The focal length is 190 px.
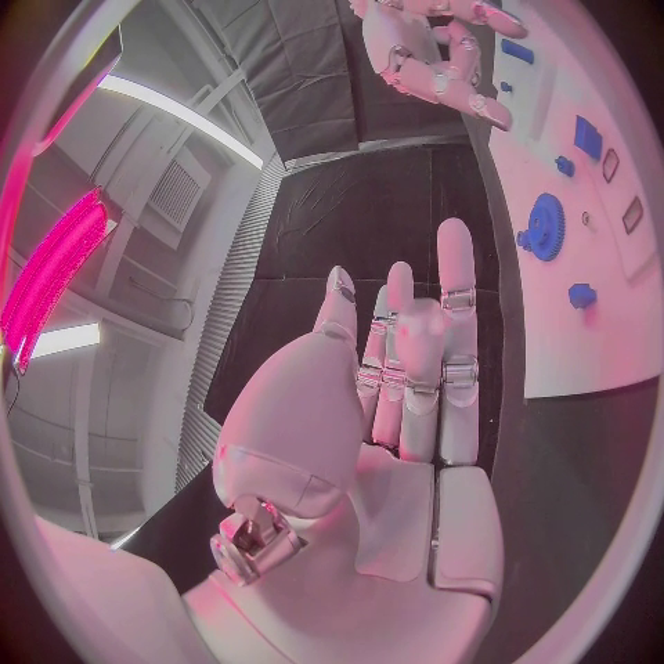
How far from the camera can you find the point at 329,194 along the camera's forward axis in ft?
3.306

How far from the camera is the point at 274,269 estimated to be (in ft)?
3.418

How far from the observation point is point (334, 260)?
88.1cm

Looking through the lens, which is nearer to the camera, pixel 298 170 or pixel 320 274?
pixel 320 274

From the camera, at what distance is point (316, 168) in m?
1.133

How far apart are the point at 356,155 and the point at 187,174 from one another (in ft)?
5.553

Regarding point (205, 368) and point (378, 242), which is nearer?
point (378, 242)

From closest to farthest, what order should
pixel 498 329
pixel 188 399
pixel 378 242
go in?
pixel 498 329, pixel 378 242, pixel 188 399

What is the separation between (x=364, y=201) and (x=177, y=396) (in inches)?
68.07

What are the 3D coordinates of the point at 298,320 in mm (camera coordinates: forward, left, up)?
(884, 178, 51)

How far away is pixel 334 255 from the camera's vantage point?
2.926ft

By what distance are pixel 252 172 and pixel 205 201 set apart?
61.4 centimetres

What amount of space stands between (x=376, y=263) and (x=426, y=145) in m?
0.767

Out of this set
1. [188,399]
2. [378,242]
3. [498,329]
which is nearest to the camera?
[498,329]

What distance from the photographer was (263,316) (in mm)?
981

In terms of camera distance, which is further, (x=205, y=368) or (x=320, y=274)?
(x=205, y=368)

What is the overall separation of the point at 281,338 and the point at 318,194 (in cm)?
74.7

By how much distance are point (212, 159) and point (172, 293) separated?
134.5 centimetres

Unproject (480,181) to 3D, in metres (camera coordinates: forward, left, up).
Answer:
(0.663, -0.742, 0.619)

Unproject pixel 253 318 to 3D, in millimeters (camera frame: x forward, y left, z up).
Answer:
(1006, 464, 67)

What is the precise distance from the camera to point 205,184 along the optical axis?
5.044 feet

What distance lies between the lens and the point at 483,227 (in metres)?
0.631

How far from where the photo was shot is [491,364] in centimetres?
53.7
